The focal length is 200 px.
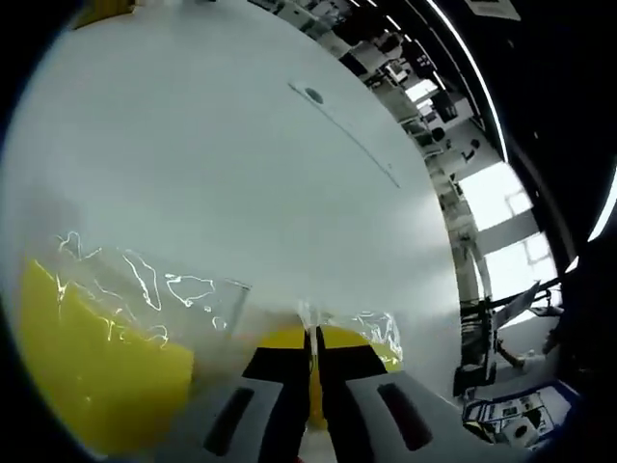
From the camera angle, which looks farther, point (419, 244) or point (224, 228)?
point (419, 244)

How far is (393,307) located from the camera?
226 mm

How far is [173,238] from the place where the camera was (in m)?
0.10

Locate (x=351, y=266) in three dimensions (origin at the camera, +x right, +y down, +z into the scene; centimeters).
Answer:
(3.8, 3.4, 19.6)

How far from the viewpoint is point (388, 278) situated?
0.776ft

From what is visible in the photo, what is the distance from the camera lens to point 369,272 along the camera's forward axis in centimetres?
21.4

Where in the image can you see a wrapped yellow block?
[91, 371]

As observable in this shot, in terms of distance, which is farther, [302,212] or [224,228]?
[302,212]

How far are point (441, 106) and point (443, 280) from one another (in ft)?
11.28

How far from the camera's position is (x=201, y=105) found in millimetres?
136

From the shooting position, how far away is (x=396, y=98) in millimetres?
1823

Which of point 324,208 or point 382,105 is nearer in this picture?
point 324,208

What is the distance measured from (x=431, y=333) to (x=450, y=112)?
12.170ft

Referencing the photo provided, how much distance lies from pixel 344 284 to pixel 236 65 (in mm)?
293

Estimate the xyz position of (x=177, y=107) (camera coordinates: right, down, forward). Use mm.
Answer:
(-112, -103, 119)

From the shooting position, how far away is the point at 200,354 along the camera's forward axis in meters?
0.08

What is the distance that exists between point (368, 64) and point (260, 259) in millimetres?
2879

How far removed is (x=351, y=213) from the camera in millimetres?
228
